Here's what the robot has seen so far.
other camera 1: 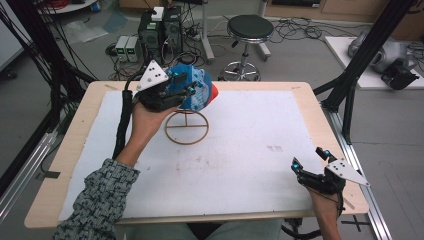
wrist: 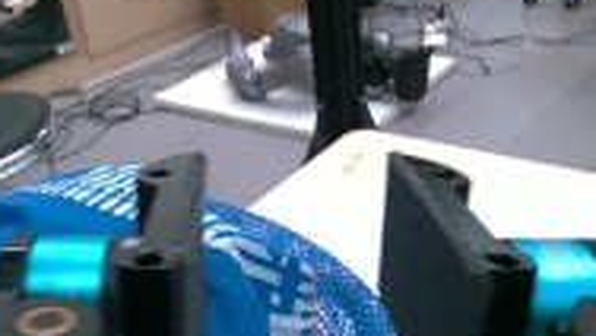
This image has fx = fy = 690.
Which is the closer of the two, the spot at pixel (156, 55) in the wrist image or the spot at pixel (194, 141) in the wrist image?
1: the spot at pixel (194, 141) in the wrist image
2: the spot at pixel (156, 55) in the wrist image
1: the spot at pixel (194, 141) in the wrist image
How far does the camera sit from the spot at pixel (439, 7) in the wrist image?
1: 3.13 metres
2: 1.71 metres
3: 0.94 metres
1: 3.13 metres
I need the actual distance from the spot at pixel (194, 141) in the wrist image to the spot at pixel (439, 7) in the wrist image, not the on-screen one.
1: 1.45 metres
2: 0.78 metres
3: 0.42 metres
1: 1.45 metres
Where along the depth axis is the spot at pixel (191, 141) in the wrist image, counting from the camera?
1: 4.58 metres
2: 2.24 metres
2: 2.24 metres
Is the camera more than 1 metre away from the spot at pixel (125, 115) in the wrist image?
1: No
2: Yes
2: Yes
